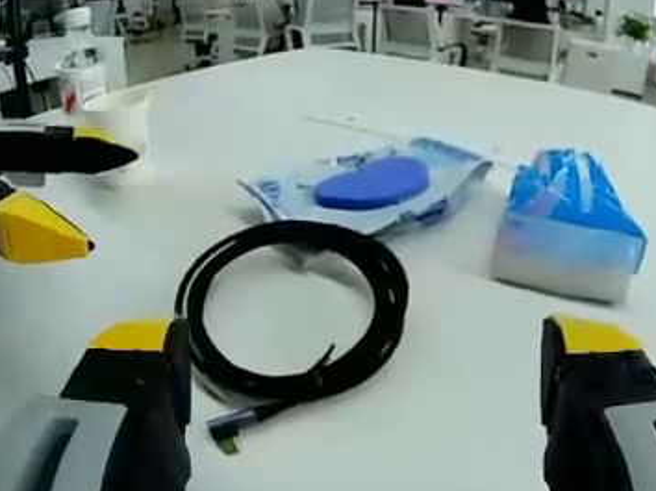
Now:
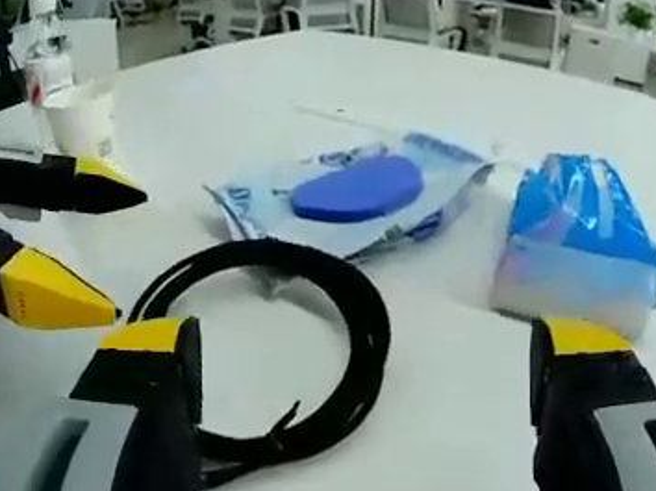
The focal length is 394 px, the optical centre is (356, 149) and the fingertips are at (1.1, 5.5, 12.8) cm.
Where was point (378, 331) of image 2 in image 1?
[398, 288]
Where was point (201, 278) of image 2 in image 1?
[239, 256]
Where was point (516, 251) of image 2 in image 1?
[510, 226]
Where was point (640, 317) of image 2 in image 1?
[622, 281]
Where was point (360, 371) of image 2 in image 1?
[385, 318]
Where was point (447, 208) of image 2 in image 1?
[451, 198]
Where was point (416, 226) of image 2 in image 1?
[424, 212]
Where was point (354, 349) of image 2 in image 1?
[378, 306]
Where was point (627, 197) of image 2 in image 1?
[606, 181]
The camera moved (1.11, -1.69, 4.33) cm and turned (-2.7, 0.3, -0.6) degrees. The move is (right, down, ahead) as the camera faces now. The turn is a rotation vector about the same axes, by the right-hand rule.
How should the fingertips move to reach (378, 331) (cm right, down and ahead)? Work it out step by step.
Match in image 1: (398, 288)
Lens distortion: too large to triangulate
Estimated depth ≈ 16.7 cm
Right of the camera ≈ 1.0 cm
Down from the camera ≈ 8.4 cm
Offset = (right, down, depth) - fingertips = (1.0, 8.4, 16.7) - (1.1, 5.5, 12.8) = (-0.1, 2.9, 3.9) cm
Between the fingers? no
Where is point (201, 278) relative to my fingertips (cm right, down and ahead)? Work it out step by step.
Match in image 1: (239, 256)
Lens distortion: too large to triangulate
Estimated depth ≈ 20.0 cm
Right of the camera ≈ -8.7 cm
Down from the camera ≈ 7.3 cm
Offset = (right, down, depth) - fingertips = (-8.7, 7.3, 20.0) - (1.1, 5.5, 12.8) = (-9.8, 1.8, 7.2) cm
Between the fingers? no
